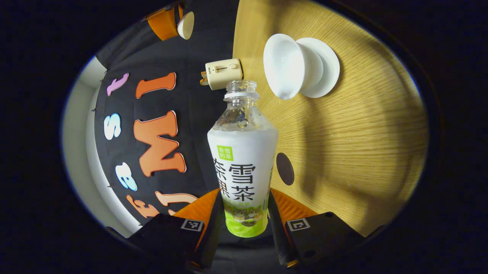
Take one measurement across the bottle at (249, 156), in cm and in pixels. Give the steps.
Actual size: about 4.8 cm
Edges: (214, 165), (275, 151)
Size in the image = sqrt((275 - 214)^2 + (165 - 151)^2) = 63 px
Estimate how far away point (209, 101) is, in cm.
57.9
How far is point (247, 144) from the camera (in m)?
0.077
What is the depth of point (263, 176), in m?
0.089
